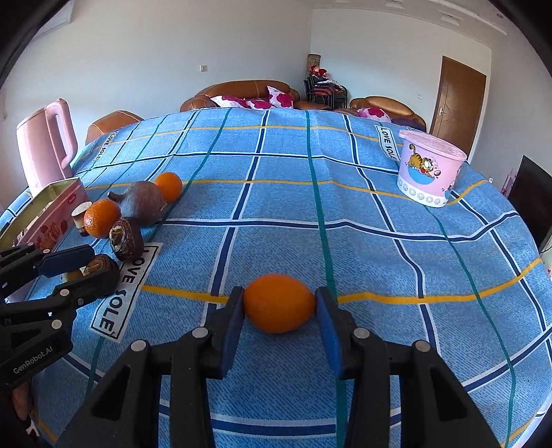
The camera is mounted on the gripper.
- the point at 120,136 depth (from camera) (cm): 34.9
- the point at 335,75 camera range (cm): 308.5
- the point at 268,200 depth (cm): 21.3
- deeper object, the point at 333,375 vs the point at 356,237: point at 356,237
- more remote of the point at 305,252 and the point at 430,146: point at 430,146
- distance between the point at 356,237 and the point at 335,75 (cm): 439.1
